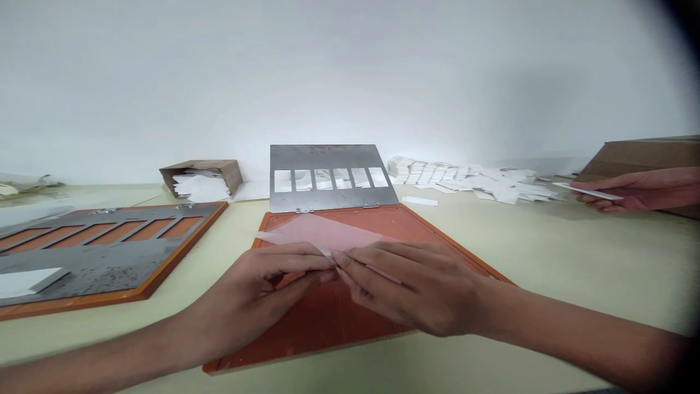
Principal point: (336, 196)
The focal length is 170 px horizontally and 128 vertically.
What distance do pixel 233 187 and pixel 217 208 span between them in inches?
6.10

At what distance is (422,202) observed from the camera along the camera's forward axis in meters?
0.438

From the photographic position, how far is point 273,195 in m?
0.367

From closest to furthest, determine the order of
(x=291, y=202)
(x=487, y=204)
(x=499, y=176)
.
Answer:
(x=291, y=202) → (x=487, y=204) → (x=499, y=176)

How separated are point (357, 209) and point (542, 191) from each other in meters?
0.549

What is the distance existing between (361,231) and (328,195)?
0.445 feet

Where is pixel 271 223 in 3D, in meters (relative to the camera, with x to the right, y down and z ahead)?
(-0.120, 0.067, 0.319)

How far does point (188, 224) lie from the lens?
316mm

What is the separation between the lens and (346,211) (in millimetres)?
368

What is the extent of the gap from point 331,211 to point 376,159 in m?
0.231

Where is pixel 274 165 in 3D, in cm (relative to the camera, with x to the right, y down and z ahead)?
(-14.7, -9.9, 40.8)

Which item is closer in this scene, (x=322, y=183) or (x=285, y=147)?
(x=285, y=147)

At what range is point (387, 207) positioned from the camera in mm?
385

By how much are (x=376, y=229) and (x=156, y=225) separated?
396mm

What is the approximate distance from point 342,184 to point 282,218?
8.17 inches

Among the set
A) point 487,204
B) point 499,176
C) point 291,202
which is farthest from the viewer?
point 499,176

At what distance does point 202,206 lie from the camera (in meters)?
0.383

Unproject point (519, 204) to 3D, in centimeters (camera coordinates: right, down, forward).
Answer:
(46.8, 2.6, 44.0)

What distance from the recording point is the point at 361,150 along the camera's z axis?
46.9cm

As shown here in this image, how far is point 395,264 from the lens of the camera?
12.0 cm

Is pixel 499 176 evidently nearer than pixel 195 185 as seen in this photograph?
No

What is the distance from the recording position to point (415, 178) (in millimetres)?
587
